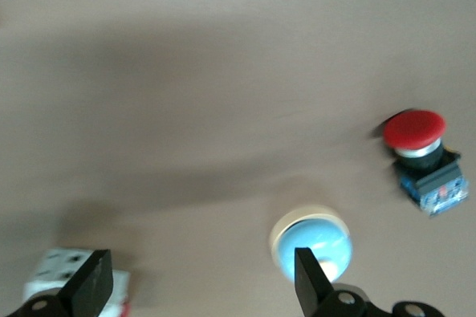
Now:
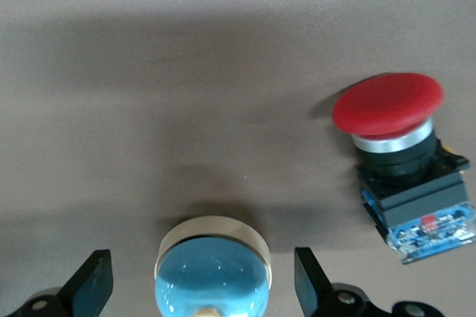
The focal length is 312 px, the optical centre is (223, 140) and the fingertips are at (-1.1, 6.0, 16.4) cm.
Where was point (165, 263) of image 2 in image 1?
[284, 239]
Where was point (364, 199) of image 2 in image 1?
[400, 182]
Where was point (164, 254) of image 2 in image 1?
[280, 234]
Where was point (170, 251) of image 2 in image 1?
[287, 231]
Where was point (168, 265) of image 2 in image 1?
[287, 239]
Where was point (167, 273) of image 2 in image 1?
[287, 244]
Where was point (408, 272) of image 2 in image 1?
[433, 223]
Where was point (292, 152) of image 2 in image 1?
[355, 160]
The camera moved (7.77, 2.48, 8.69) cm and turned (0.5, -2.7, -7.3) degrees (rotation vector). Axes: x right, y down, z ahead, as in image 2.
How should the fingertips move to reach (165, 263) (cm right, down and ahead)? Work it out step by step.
In image 1: (284, 239)
Lens distortion: small
Corrected for the turn = (284, 239) rotated by (-0.5, 2.7, 7.3) degrees = (286, 251)
Parallax in x = 286 - 165 = 121 px
Pixels from centre = 286 - 223 = 63 px
Depth = (focal length * move right - pixels from centre * move ahead) / parallax = (312 * 7.77 - 63 * 8.69) / 121 = (2424.24 - 547.47) / 121 = 1876.77 / 121 = 15.5 cm
Right of the camera = (x - centre x) * depth / focal length = (165 - 223) * 15.5 / 312 = -2.9 cm
Down from the camera = (y - centre y) * depth / focal length = (263 - 140) * 15.5 / 312 = 6.1 cm
From the fingertips = (right, down, depth) - fingertips = (-2.9, 6.1, 15.5) - (-1.1, 6.0, 16.4) = (-1.8, 0.1, -0.9) cm
If I closed now, would that point be between the fingertips? yes
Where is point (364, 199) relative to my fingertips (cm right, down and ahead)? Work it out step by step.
In image 1: (400, 182)
Lens distortion: small
Corrected for the turn = (400, 182) rotated by (-0.5, 2.7, 7.3) degrees = (413, 210)
Parallax in x = 413 - 364 = 49 px
Pixels from centre = 413 - 223 = 190 px
Depth = (focal length * move right - pixels from centre * move ahead) / parallax = (312 * 7.77 - 190 * 8.69) / 49 = (2424.24 - 1651.1) / 49 = 773.14 / 49 = 15.8 cm
Right of the camera = (x - centre x) * depth / focal length = (364 - 223) * 15.8 / 312 = 7.1 cm
Down from the camera = (y - centre y) * depth / focal length = (199 - 140) * 15.8 / 312 = 3.0 cm
From the fingertips = (right, down, depth) - fingertips = (7.1, 3.0, 15.8) - (-1.1, 6.0, 16.4) = (8.2, -3.0, -0.6) cm
If I closed now, would that point be between the fingertips? no
